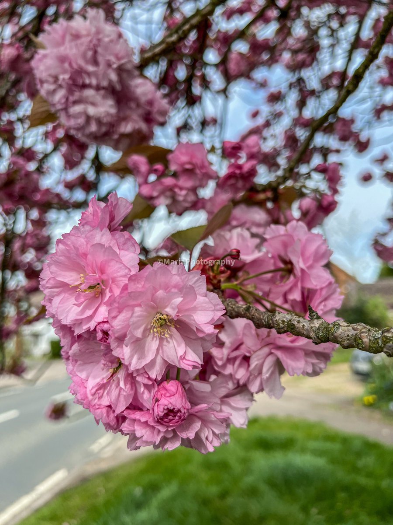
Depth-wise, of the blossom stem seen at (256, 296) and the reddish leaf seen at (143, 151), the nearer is the blossom stem.
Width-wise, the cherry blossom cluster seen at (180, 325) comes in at 12 centimetres.
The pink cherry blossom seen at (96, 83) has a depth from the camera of 36 centimetres.
